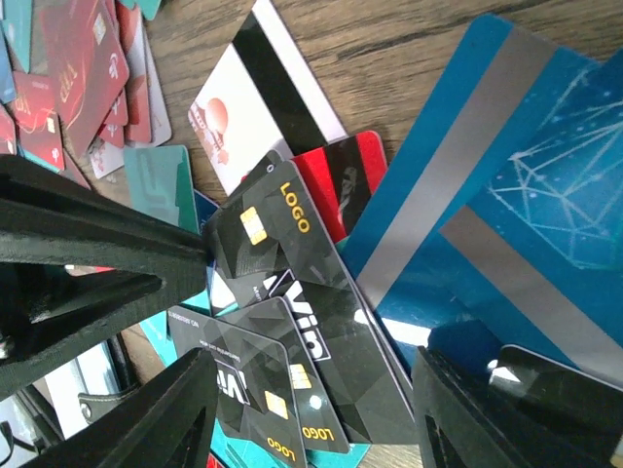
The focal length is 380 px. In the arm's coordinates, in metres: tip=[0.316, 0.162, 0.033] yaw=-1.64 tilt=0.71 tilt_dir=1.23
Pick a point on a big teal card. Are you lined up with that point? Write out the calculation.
Big teal card: pixel (504, 78)
Where the gripper would land if it went straight down: (354, 343)
Offset right in the picture ≈ 0.031 m
Offset up in the picture ≈ 0.068 m
Picture right, in the arm's axes = (cos(yaw), sin(yaw)) = (cos(-1.64), sin(-1.64)) = (-0.069, -0.998)
Picture up, in the arm's axes = (-sin(yaw), cos(yaw)) = (0.998, -0.069)
Move = offset right × picture right + offset up × picture up = 0.031 × (-0.069, -0.998) + 0.068 × (0.998, -0.069) = (0.066, -0.036) m
Goal = tip + move = (0.316, 0.162) + (0.066, -0.036) = (0.382, 0.126) m
Length of the move = √(0.066² + (-0.036)²) = 0.075 m
Lined up (within 0.02 m)? 0.075 ≥ 0.02, so no
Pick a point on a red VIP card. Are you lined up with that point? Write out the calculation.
Red VIP card: pixel (33, 111)
Where the gripper would land if it went straight down: (354, 343)
Offset right in the picture ≈ -0.254 m
Offset up in the picture ≈ 0.073 m
Picture right, in the arm's axes = (cos(yaw), sin(yaw)) = (cos(-1.64), sin(-1.64)) = (-0.069, -0.998)
Picture up, in the arm's axes = (-sin(yaw), cos(yaw)) = (0.998, -0.069)
Move = offset right × picture right + offset up × picture up = -0.254 × (-0.069, -0.998) + 0.073 × (0.998, -0.069) = (0.090, 0.248) m
Goal = tip + move = (0.316, 0.162) + (0.090, 0.248) = (0.406, 0.410) m
Length of the move = √(0.090² + 0.248²) = 0.264 m
Lined up (within 0.02 m)? 0.264 ≥ 0.02, so no
